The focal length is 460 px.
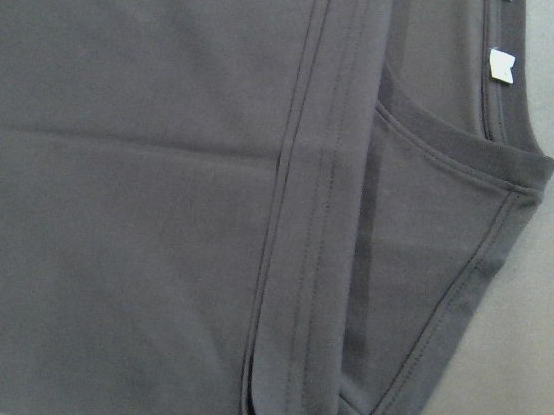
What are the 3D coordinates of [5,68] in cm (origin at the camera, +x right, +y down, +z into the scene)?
(-13.9, -7.1, 23.3)

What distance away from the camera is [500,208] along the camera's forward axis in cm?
22.0

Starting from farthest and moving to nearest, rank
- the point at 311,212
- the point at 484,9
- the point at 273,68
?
the point at 484,9 → the point at 273,68 → the point at 311,212

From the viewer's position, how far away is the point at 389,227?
0.21 m

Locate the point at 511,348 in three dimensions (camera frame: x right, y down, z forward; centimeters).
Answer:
(10.1, 6.1, 20.1)

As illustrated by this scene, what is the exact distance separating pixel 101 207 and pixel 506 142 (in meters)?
0.20

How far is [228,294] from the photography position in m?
0.20

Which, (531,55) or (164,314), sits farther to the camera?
(531,55)

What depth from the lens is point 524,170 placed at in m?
0.23

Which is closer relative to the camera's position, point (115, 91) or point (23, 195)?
point (23, 195)

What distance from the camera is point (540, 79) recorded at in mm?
254

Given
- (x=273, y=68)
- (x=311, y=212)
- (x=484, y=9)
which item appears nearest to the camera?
(x=311, y=212)

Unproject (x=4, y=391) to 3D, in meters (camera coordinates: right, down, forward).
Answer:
(-0.109, 0.074, 0.181)

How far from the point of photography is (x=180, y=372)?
18.5 centimetres

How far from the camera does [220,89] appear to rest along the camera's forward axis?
236mm

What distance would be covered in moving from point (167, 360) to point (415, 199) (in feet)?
0.43

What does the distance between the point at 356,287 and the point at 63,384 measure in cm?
12.7

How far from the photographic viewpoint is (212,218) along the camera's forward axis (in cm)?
21.2

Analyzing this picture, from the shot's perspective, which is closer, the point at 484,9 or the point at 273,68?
the point at 273,68

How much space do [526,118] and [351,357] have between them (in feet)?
0.50

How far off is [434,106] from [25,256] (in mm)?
208

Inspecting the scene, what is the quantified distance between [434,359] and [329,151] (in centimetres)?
10.4

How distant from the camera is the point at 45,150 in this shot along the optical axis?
8.56 inches
